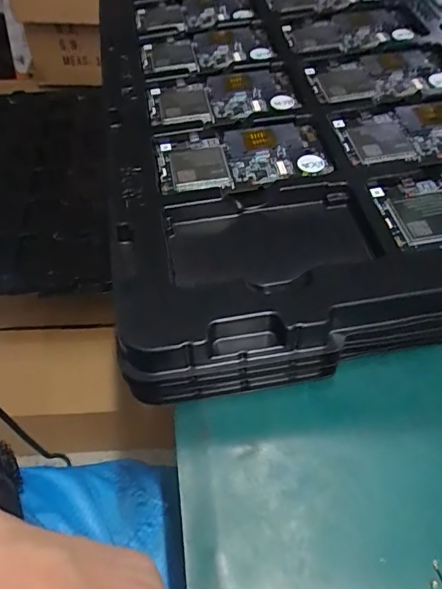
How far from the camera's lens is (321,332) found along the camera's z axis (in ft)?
0.88

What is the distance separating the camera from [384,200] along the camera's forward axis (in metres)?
0.33

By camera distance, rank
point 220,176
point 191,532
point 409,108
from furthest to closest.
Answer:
point 409,108 > point 220,176 > point 191,532

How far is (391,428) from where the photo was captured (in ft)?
0.88

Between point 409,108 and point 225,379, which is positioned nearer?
point 225,379

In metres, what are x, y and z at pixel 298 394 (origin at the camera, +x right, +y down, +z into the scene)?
(0.047, 0.060, 0.286)

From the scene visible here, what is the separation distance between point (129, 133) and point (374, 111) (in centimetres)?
20.5

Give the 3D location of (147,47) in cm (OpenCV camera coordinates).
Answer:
(-7.4, -24.8, 47.4)

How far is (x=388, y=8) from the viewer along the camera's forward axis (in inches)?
19.45

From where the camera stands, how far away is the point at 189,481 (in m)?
0.26

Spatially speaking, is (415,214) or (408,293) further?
(415,214)

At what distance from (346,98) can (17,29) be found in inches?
64.08

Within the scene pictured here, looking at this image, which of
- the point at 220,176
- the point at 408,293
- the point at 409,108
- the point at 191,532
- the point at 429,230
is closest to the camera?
the point at 191,532

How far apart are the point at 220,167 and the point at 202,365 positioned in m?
0.16

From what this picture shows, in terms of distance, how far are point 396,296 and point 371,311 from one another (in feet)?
0.05

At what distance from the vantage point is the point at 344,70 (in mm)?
431

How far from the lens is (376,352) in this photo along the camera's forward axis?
302 mm

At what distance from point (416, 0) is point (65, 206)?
22.39 inches

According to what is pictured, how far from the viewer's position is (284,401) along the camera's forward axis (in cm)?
28.3

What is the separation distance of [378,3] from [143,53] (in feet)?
0.84

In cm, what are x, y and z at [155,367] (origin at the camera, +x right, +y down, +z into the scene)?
(-3.6, 4.1, 26.2)

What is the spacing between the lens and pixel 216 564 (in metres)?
0.23
